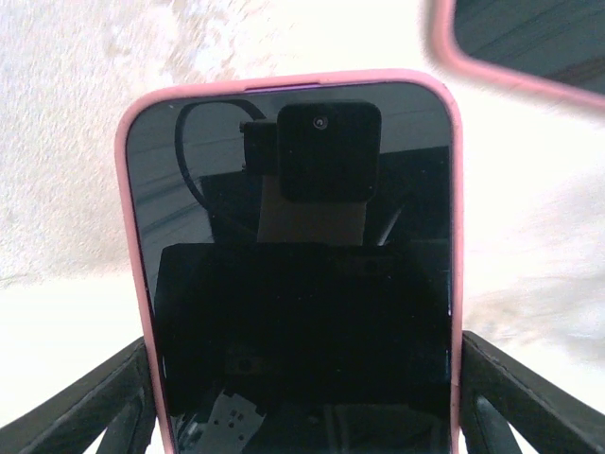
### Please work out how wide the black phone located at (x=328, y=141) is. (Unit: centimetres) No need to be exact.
About 2 centimeters.

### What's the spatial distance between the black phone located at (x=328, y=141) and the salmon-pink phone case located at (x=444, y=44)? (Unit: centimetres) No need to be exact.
11 centimeters or so.

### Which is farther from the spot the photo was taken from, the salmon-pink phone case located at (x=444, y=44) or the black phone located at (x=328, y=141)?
That would be the salmon-pink phone case.

